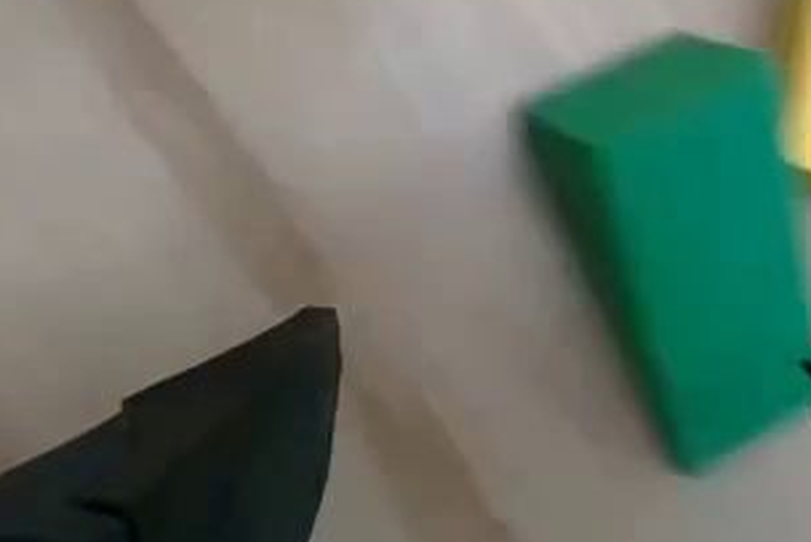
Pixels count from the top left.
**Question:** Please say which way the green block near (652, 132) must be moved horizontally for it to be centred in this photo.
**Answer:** left

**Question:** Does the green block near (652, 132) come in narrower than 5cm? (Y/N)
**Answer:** Y

